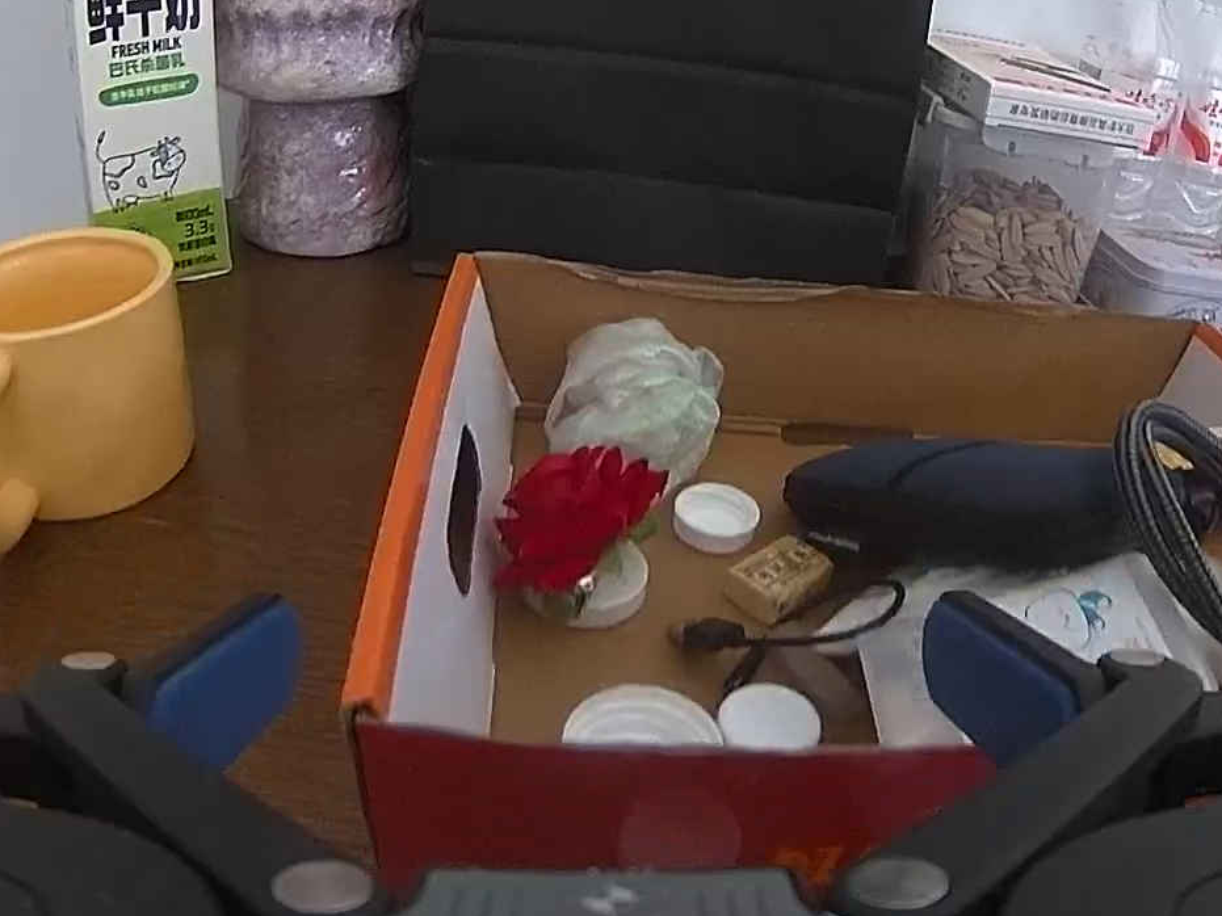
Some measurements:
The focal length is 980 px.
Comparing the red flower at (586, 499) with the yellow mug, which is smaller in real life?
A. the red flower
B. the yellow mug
A

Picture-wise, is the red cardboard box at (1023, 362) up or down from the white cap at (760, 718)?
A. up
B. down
A

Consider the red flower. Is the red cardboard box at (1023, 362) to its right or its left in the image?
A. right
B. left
A

